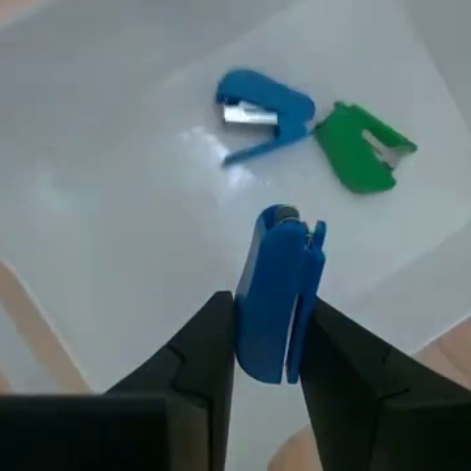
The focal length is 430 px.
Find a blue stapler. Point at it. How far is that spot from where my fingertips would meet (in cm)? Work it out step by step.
Where the fingertips would meet: at (268, 312), depth ≈ 10.9 cm
Blue stapler: at (284, 266), depth ≈ 9.0 cm
Ahead = object depth - fingertip depth = 9.0 - 10.9 = -1.9 cm
Right of the fingertips ≈ 0.2 cm
Down from the fingertips ≈ -1.3 cm
Straight-line distance = √(ahead² + right² + down²) = √((-1.9)² + 0.2² + (-1.3)²) = 2.3 cm
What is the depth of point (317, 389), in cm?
8.5
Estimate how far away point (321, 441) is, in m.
0.084
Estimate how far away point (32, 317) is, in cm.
17.9
